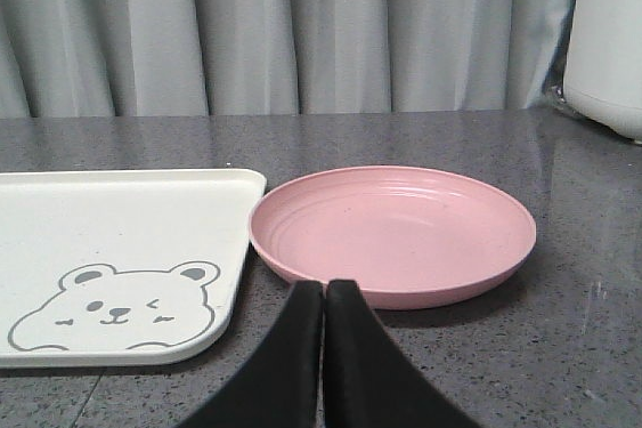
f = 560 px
measured fingertip distance to the pink plate ... 30.1cm
end effector to the tray at pixel (91,267) axial ... 24.0cm
L/R offset to the tray at pixel (91,267) ... 15.6cm left
